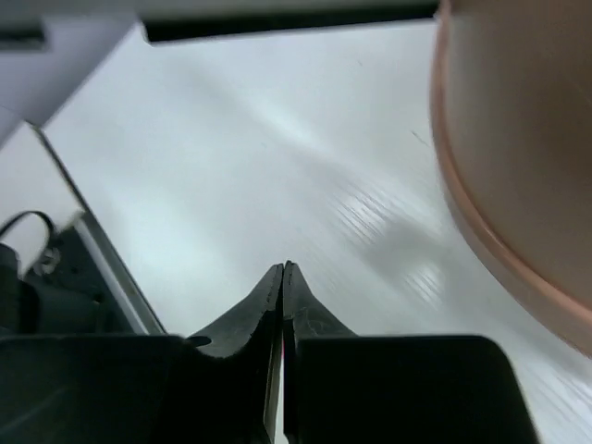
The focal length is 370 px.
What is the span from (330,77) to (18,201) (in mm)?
371

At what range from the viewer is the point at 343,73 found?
0.298 m

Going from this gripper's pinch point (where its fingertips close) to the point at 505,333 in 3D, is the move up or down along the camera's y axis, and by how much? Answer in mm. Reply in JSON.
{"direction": "down", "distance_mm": 42}

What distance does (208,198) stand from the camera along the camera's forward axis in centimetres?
31.0

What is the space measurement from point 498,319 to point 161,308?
0.241 m

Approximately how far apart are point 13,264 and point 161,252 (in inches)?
4.22

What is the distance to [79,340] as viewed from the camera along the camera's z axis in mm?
34

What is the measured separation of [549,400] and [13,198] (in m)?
0.522

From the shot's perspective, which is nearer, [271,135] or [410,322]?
[410,322]

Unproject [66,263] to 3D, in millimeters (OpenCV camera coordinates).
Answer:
(-211, 35, 330)

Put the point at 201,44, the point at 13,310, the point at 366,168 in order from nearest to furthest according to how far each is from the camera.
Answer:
the point at 13,310 → the point at 366,168 → the point at 201,44

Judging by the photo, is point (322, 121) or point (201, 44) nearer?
point (322, 121)

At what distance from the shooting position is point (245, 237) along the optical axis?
286mm

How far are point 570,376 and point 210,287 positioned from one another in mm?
233

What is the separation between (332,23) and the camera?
9.6 cm

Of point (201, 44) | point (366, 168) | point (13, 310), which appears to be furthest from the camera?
point (201, 44)

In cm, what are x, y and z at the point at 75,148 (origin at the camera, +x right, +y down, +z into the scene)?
(-24.5, -8.4, 39.8)

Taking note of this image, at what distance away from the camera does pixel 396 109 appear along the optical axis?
0.271 m

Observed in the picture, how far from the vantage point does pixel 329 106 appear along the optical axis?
0.963 ft

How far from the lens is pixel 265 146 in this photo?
0.305m

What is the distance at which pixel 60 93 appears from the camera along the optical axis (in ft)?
1.491

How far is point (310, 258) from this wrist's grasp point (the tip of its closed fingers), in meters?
0.113

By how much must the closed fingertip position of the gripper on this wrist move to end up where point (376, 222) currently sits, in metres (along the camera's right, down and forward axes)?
(0.059, -0.021, 0.102)

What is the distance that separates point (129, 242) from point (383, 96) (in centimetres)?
25.1

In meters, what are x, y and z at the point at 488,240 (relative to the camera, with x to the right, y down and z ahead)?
(0.091, 0.007, 0.174)

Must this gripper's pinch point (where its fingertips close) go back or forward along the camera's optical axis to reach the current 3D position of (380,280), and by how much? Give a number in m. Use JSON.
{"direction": "forward", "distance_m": 0.089}

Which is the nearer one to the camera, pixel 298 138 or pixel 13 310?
pixel 13 310
